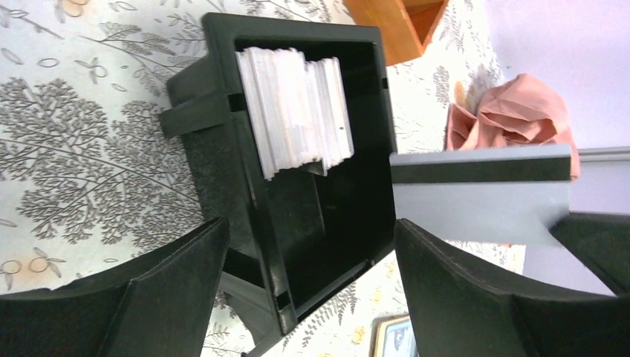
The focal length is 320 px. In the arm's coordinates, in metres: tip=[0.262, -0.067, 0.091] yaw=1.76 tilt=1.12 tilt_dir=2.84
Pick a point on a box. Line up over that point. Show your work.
Box: pixel (223, 149)
Going straight down, the gripper lands at: (223, 214)
Gap right in the picture ≈ -0.033 m
Gap up in the picture ≈ 0.033 m
Picture right, in the arm's axes = (cos(yaw), sin(yaw)) = (cos(1.76), sin(1.76)) = (-0.188, 0.982)
Picture up, in the arm's axes = (-sin(yaw), cos(yaw)) = (-0.982, -0.188)
Move = gap right · picture right + gap up · picture up = -0.033 · (-0.188, 0.982) + 0.033 · (-0.982, -0.188) = (-0.026, -0.039) m
Goal = tip + move = (0.262, -0.067) + (-0.026, -0.039) = (0.236, -0.106) m
Distance to move = √((-0.026)² + (-0.039)²) = 0.047 m
Already lined up (within 0.02 m)? 0.047 ≥ 0.02, so no
